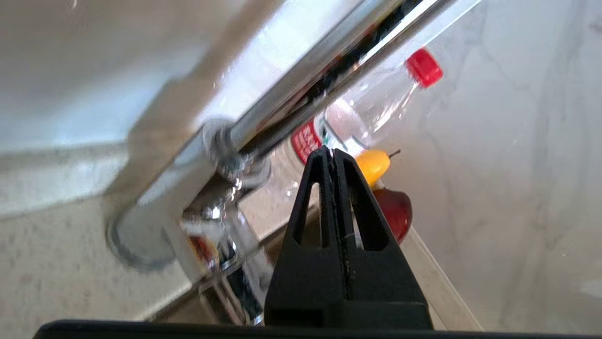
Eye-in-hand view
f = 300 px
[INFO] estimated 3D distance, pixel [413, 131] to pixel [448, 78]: 86 mm
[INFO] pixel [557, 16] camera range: 352 mm
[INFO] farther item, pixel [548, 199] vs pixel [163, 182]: pixel [548, 199]
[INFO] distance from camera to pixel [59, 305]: 156 mm
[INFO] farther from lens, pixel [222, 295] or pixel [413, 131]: pixel [413, 131]
